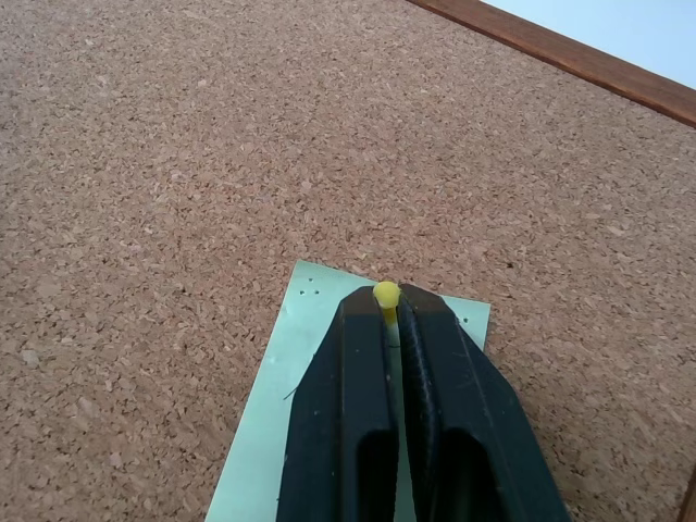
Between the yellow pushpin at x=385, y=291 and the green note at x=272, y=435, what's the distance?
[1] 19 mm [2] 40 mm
2
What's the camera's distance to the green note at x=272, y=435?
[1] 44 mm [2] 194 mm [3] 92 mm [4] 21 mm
3
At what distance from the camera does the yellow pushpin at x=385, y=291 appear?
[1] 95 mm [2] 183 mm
1
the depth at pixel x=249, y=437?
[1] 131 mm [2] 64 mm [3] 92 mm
3
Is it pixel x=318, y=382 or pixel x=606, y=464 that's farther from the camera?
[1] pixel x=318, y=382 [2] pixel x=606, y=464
2
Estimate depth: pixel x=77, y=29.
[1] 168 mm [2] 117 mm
1
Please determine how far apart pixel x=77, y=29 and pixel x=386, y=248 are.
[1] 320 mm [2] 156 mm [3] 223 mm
2
